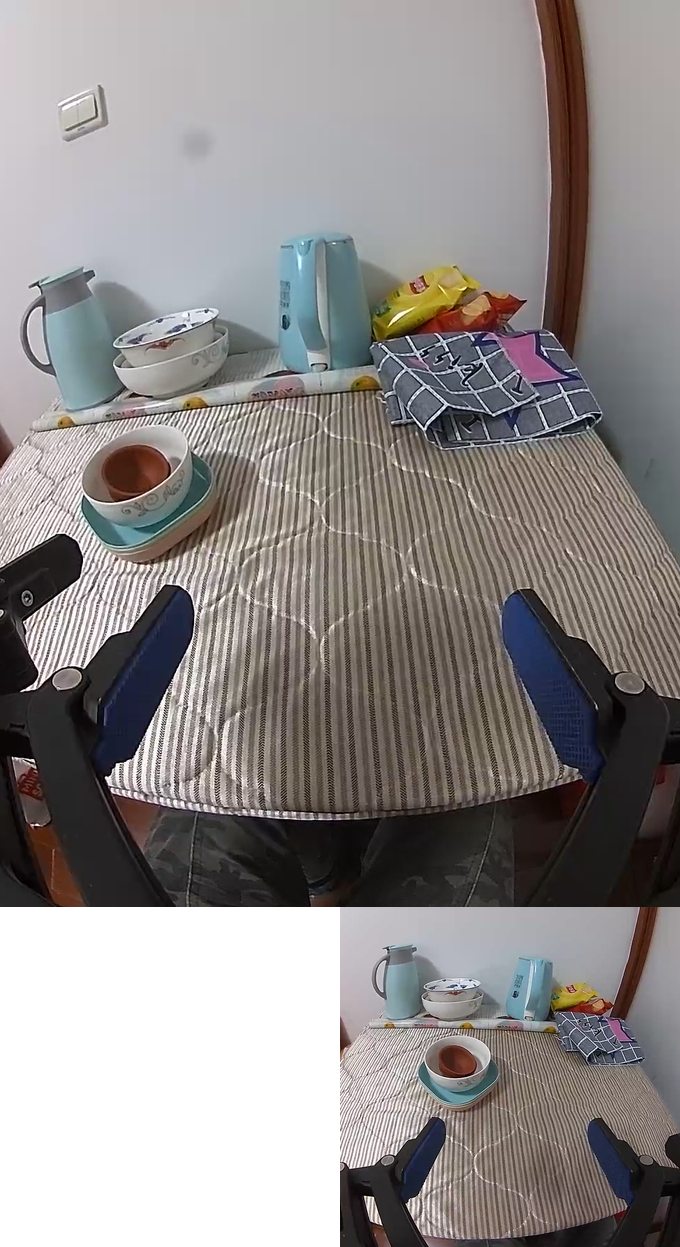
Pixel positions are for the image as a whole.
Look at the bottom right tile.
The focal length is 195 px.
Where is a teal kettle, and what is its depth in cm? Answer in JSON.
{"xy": [529, 993], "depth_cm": 53.7}
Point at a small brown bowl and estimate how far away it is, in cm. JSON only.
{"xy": [457, 1060], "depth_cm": 36.1}
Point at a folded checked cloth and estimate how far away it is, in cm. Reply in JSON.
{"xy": [599, 1036], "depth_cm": 54.9}
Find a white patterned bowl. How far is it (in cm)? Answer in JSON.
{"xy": [459, 1079], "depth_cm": 30.2}
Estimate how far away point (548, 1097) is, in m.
0.397
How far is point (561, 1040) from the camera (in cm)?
54.9
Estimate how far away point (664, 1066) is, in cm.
54.9
